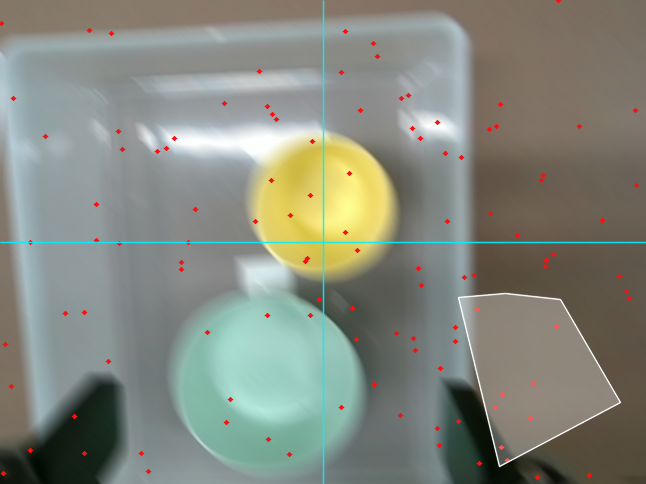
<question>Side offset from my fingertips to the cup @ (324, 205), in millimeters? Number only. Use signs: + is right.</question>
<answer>+14</answer>
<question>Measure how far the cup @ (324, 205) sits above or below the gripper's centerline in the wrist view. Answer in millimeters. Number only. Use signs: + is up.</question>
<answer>+44</answer>
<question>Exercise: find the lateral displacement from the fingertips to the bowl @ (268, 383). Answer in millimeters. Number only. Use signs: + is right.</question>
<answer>-27</answer>
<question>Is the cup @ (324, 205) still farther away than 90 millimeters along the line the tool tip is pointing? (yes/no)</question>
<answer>Yes</answer>
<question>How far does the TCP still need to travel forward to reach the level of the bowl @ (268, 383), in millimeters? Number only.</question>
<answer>226</answer>
